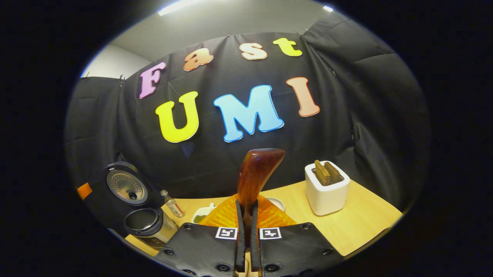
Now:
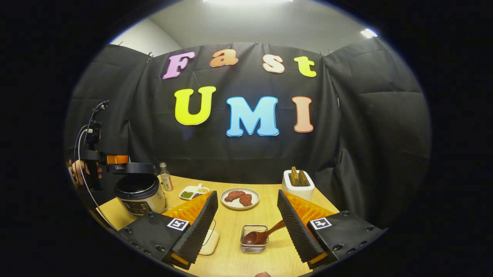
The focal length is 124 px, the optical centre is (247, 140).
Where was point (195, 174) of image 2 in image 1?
[206, 193]
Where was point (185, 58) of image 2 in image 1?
[157, 71]
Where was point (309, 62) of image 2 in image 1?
[289, 42]
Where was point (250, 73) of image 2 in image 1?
[230, 66]
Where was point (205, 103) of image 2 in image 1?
[190, 112]
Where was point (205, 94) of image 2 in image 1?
[188, 102]
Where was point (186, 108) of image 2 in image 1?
[172, 123]
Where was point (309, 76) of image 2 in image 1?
[295, 56]
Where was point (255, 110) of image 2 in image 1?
[249, 104]
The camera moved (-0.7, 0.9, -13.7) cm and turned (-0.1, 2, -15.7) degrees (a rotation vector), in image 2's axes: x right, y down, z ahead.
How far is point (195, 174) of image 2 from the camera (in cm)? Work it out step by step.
Same point in image 1: (206, 193)
Lens distortion: too large to triangulate
Depth by eye ≈ 85.8 cm
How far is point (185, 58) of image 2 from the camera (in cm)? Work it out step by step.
Same point in image 1: (157, 71)
Lens distortion: too large to triangulate
Depth by eye ≈ 77.4 cm
